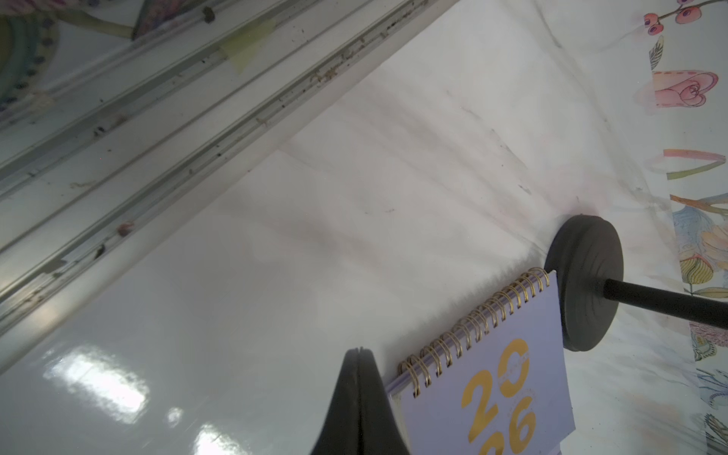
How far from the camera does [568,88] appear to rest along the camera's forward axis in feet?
0.661

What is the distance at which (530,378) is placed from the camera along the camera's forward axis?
18.0 cm

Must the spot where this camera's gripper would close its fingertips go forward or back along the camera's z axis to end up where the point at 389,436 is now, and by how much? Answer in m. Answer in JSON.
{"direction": "back", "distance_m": 0.036}

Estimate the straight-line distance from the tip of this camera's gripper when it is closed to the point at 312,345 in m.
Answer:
0.030

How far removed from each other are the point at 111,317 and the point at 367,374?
0.281ft

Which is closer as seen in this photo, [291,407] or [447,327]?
[291,407]

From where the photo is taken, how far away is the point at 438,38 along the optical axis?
5.49 inches

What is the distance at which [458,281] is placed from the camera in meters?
0.156

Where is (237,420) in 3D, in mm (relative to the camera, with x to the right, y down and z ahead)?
(-50, 76, 104)

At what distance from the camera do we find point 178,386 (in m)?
0.094

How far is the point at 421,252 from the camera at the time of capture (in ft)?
0.463

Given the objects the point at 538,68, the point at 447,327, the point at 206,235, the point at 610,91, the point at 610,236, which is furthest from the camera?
the point at 610,91

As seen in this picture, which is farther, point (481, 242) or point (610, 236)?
point (610, 236)

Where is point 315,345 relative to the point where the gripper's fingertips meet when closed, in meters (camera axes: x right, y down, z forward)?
(-0.021, 0.003, 0.022)

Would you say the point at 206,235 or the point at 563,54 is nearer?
the point at 206,235

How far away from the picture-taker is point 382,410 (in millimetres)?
67

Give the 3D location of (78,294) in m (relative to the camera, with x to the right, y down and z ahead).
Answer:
(-0.089, 0.021, 0.081)

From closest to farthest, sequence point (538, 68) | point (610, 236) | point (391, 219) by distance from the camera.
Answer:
point (391, 219) → point (538, 68) → point (610, 236)

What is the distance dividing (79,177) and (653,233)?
1.742 ft

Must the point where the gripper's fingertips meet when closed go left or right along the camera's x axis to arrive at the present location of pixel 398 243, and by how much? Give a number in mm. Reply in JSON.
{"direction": "right", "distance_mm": 20}

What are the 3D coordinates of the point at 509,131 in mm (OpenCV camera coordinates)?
(99, -57, 170)

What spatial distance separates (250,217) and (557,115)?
0.756 ft

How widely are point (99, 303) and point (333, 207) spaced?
0.281 feet

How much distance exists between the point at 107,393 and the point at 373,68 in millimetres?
157

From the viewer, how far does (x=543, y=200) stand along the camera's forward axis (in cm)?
19.3

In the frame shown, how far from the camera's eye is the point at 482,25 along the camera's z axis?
154 millimetres

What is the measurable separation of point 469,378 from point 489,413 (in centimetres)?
3.5
